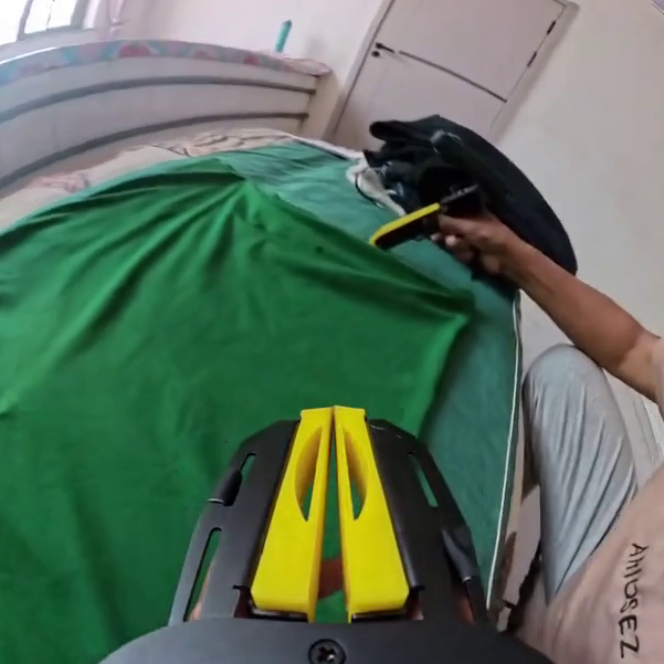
Could you estimate how far pixel (195, 501) is from the camera? Answer: Along the camera's viewing axis, pixel (195, 501) is 182 millimetres out.
Not the pixel distance, the real one: how far is pixel (540, 219) from pixel (146, 539)? Answer: The straight-line distance between pixel (540, 219) and pixel (146, 539) is 888 millimetres.
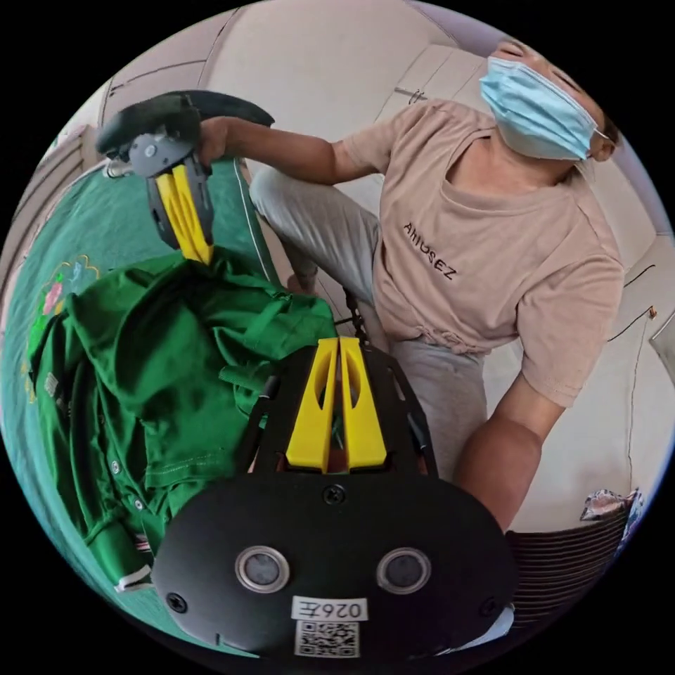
Could you estimate how far pixel (335, 259) is from the camera? Answer: Along the camera's viewing axis, pixel (335, 259) is 443 millimetres out.
Not the pixel distance, the real one: how far is pixel (445, 316) from pixel (486, 271)? Answer: The straight-line distance between pixel (445, 316) and pixel (486, 271) is 107 millimetres.
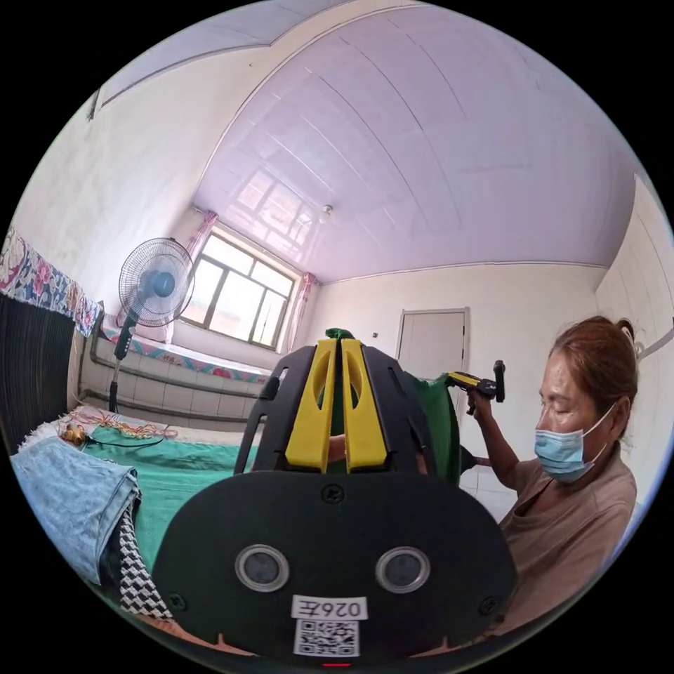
Could you estimate how far pixel (449, 361) is from the camera? Answer: Along the camera's viewing axis, pixel (449, 361) is 2730 millimetres out.
Not the pixel distance, the real one: how far is pixel (307, 264) from pixel (364, 316)? Answer: The straight-line distance between pixel (307, 264) and pixel (364, 316) is 1673 millimetres.
